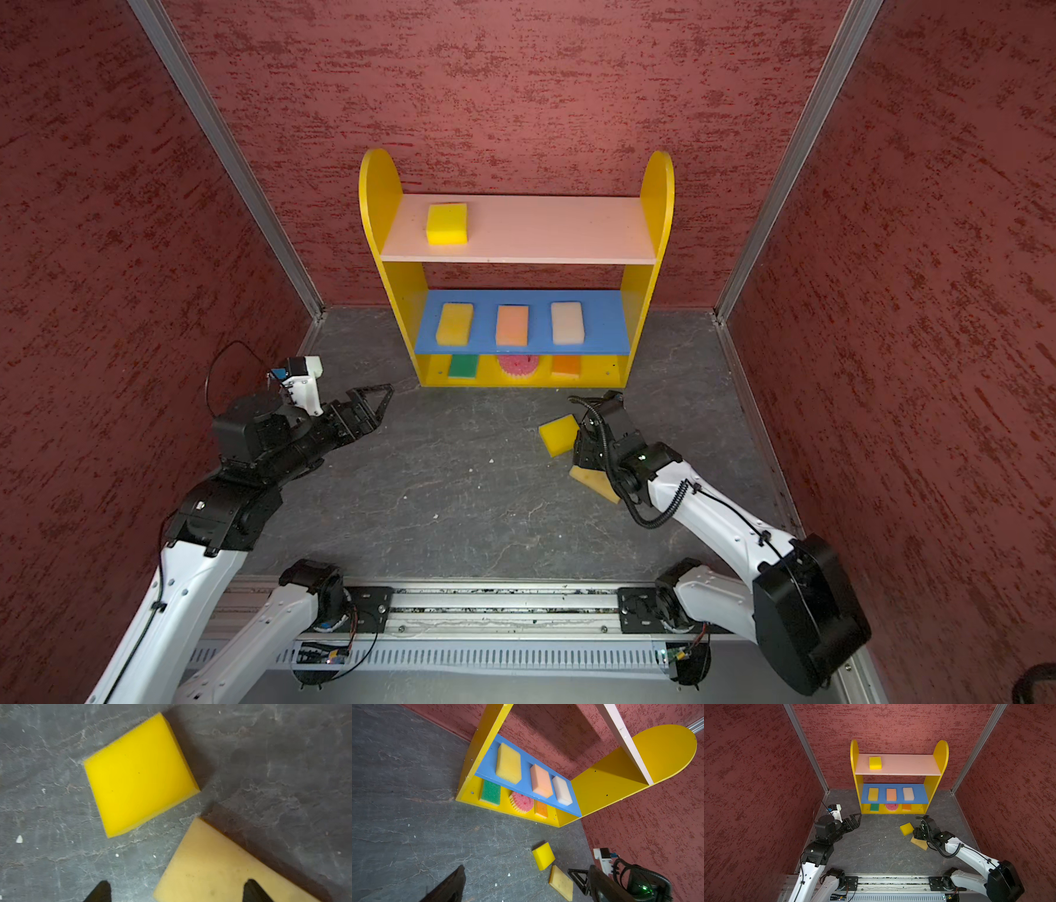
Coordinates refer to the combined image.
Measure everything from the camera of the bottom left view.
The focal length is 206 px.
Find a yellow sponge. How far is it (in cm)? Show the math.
Location: (139, 773)
Edges: (95, 799), (182, 751)
Apparent span = √((182 − 95)² + (799 − 751)²) = 99 px
Real span ≈ 8.6 cm
Distance = focal length × real span / apparent span = 206 × 8.6 / 99 = 17.9 cm
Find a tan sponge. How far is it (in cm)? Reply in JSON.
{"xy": [217, 875], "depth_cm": 15.1}
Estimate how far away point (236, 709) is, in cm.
18.2
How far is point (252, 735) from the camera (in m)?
0.18
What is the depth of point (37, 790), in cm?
23.4
